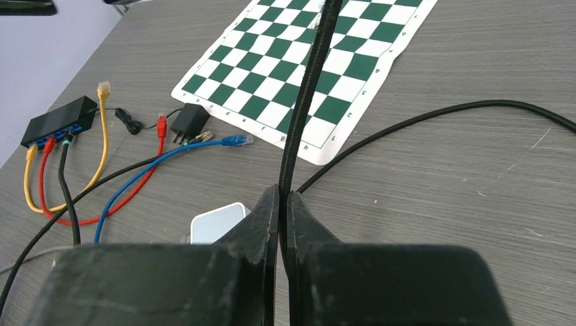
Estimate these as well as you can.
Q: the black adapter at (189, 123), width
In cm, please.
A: Looks like 4.1 cm.
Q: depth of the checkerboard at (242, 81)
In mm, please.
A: Its depth is about 461 mm.
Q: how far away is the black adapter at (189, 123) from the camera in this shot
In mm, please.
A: It's 420 mm away.
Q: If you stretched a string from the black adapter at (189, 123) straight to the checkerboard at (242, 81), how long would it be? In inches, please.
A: roughly 4.3 in
